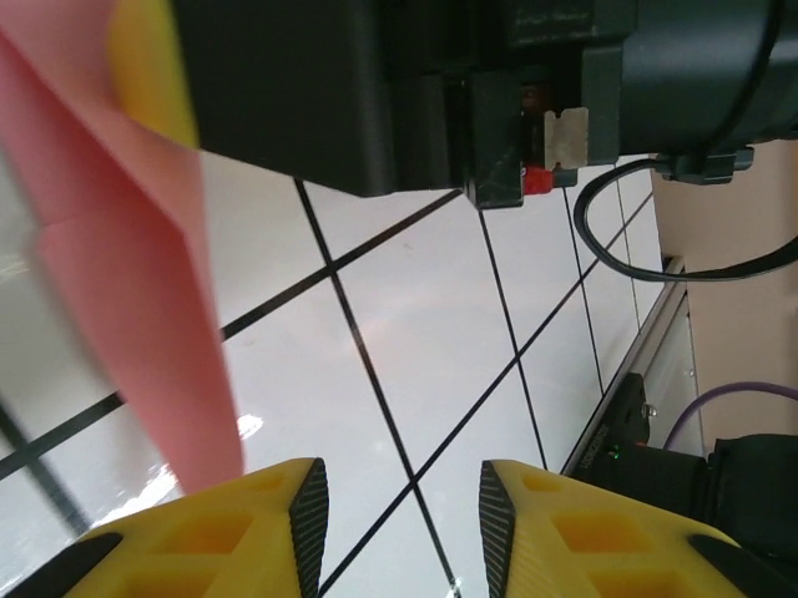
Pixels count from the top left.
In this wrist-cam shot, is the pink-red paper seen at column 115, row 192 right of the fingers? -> No.
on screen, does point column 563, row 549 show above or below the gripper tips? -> Below.
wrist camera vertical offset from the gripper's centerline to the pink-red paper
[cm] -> up by 4.2
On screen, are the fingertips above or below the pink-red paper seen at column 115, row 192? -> Below.
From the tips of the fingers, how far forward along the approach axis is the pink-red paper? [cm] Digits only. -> 5.3
